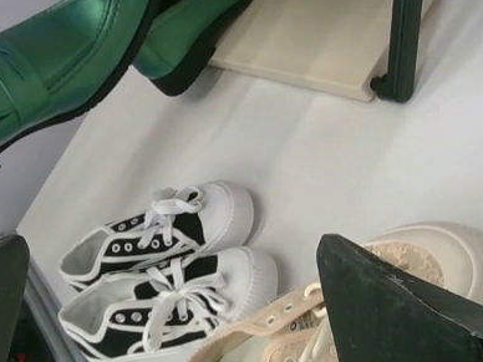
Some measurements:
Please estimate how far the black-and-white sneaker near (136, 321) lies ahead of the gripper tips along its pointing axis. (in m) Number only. 0.111
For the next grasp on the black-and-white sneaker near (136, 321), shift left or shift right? left
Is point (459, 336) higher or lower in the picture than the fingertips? lower
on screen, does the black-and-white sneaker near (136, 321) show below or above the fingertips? below
